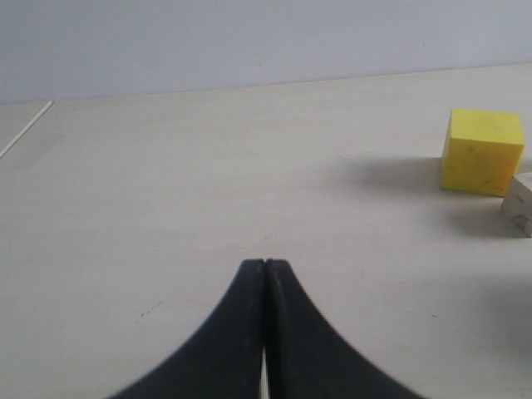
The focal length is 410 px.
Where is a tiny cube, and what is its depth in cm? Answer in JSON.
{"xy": [485, 141], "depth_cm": 36.7}
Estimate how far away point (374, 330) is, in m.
0.292
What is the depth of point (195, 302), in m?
0.324
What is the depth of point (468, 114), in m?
0.407
